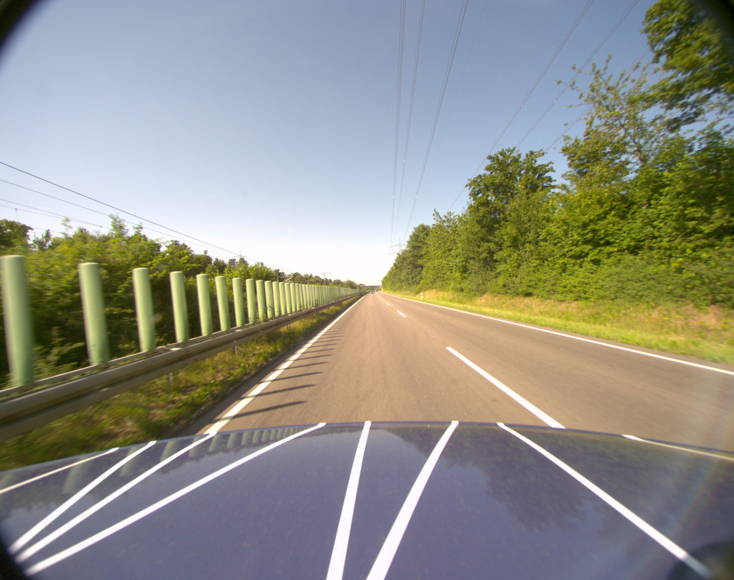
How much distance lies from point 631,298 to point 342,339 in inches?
427

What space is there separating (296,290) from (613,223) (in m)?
14.2

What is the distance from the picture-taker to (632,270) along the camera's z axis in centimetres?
1002

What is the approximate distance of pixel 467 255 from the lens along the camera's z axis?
24186 mm

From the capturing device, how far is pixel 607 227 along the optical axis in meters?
11.4

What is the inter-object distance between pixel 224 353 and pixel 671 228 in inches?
563

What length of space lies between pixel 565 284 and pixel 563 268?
1.16 meters

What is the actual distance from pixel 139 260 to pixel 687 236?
17.5 metres

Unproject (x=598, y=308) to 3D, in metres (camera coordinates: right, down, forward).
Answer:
(9.60, 0.64, 10.76)

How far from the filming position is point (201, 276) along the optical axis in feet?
31.5

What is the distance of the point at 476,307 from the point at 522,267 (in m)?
4.29

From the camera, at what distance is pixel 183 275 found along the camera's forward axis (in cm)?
735

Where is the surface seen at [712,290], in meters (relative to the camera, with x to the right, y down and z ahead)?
(9.69, -0.07, 7.24)

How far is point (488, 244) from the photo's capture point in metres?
22.4

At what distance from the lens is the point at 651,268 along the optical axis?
9599 millimetres

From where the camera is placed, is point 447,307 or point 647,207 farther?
point 447,307

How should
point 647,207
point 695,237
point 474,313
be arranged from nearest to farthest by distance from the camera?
1. point 695,237
2. point 647,207
3. point 474,313

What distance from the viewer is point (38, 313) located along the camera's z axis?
454 centimetres

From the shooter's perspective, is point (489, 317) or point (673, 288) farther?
point (489, 317)

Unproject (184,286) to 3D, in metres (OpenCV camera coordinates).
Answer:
(-5.94, -0.20, 8.34)

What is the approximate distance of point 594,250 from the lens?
1185 centimetres

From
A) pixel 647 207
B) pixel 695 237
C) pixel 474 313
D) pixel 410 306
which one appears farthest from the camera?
pixel 410 306

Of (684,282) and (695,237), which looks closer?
(684,282)
